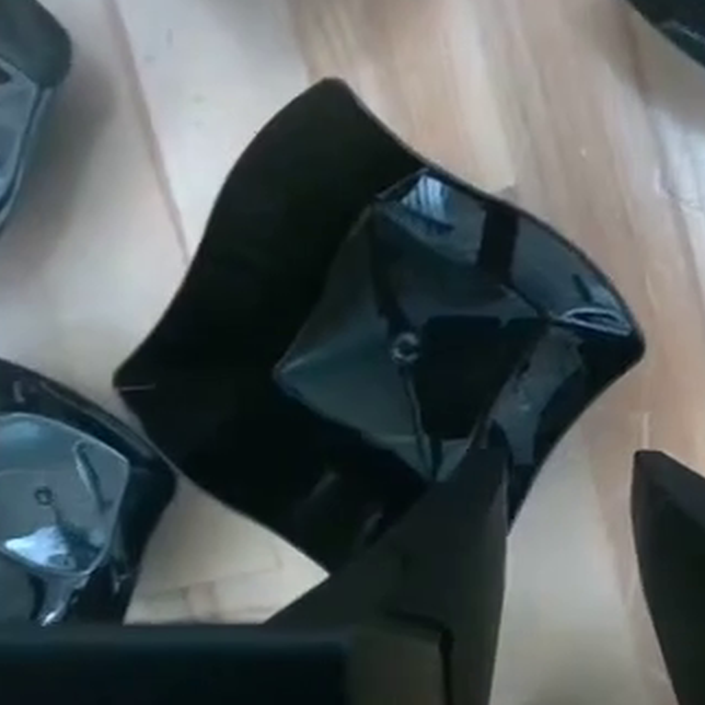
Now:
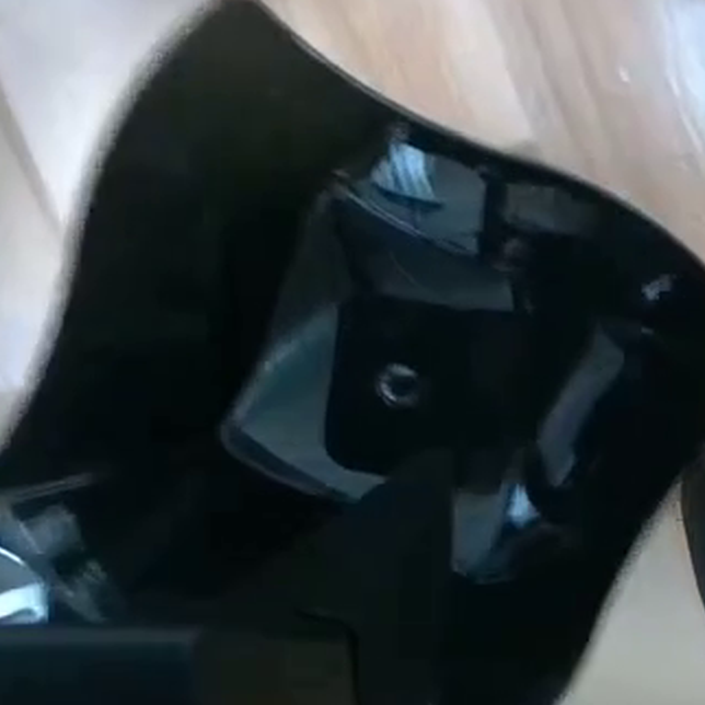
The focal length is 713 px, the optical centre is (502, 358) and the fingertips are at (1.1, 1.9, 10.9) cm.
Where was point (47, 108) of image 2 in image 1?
[177, 127]
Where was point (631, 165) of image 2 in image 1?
[582, 212]
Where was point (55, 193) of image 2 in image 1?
[174, 186]
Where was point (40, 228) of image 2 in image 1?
[159, 211]
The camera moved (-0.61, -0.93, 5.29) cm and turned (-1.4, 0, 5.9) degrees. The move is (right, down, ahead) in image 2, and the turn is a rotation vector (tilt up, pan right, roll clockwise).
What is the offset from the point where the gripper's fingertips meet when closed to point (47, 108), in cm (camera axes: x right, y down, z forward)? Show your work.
In image 1: (177, 127)
Lens distortion: small
Corrected for the turn = (177, 127) rotated by (1.4, 0, -5.9) degrees = (151, 143)
Shift in x = 151 - 47 = 104 px
Pixels from centre = 151 - 502 = -351 px
Depth = (focal length × move right - pixels from centre × move ahead) / shift = (713 × (-0.61) - (-351) × 5.29) / 104 = (-434.93 - (-1856.79)) / 104 = 1421.86 / 104 = 13.7 cm
Right of the camera ≈ -8.9 cm
Down from the camera ≈ -4.9 cm
Offset = (right, down, depth) - fingertips = (-8.9, -4.9, 13.7) - (1.1, 1.9, 10.9) = (-10.0, -6.8, 2.8) cm
Between the fingers? no
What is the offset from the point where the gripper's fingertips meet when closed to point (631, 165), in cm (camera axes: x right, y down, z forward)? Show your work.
In image 1: (582, 212)
Lens distortion: small
Corrected for the turn = (582, 212) rotated by (1.4, 0, -5.9) degrees = (566, 186)
Shift in x = 566 - 631 = -65 px
Pixels from centre = 566 - 502 = 64 px
Depth = (focal length × move right - pixels from centre × move ahead) / shift = (713 × (-0.61) - 64 × 5.29) / (-65) = (-434.93 - 338.56) / (-65) = -773.49 / (-65) = 11.9 cm
Right of the camera = (x - centre x) × depth / focal length = (631 - 502) × 11.9 / 713 = 2.2 cm
Down from the camera = (y - centre y) × depth / focal length = (165 - 358) × 11.9 / 713 = -3.2 cm
Offset = (right, down, depth) - fingertips = (2.2, -3.2, 11.9) - (1.1, 1.9, 10.9) = (1.1, -5.1, 1.0) cm
Between the fingers? no
